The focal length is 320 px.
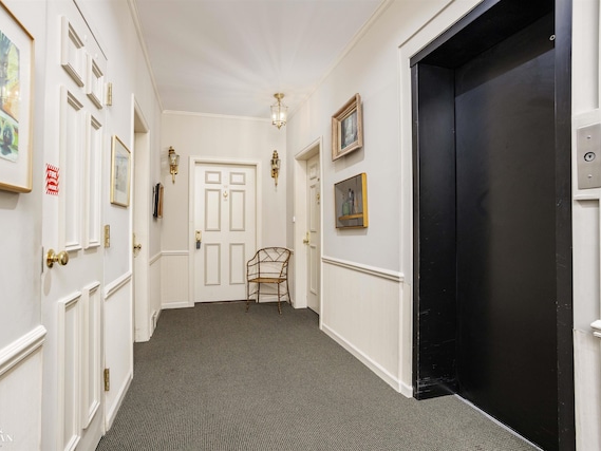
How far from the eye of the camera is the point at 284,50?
112 inches

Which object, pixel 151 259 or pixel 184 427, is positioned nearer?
pixel 184 427

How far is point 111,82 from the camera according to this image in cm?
172

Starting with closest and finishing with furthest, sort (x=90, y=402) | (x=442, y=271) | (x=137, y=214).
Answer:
(x=90, y=402) < (x=442, y=271) < (x=137, y=214)

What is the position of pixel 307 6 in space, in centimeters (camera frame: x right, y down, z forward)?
(5, -157, 229)

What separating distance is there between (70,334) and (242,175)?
357 centimetres

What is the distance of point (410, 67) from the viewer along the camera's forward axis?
2.09 m

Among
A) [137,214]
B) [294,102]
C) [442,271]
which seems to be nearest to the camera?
[442,271]

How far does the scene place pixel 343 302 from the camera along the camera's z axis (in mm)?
2924

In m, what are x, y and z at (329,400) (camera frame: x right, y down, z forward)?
(0.18, 1.10, 2.00)

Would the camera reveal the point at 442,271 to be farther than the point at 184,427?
Yes

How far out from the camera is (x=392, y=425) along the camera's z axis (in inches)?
69.6

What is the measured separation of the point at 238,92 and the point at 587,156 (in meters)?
3.31

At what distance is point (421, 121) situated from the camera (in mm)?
2024

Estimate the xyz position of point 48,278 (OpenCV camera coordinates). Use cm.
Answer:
(-86, 18, 104)

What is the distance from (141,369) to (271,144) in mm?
3296

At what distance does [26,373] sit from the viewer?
34.5 inches

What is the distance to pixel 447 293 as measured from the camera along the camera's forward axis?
2089 mm

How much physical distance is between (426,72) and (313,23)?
103 centimetres

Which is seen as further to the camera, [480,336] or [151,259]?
[151,259]

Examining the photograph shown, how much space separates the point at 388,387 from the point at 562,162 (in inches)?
66.3

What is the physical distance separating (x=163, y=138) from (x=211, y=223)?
1312 mm

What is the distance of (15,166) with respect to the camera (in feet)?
2.61
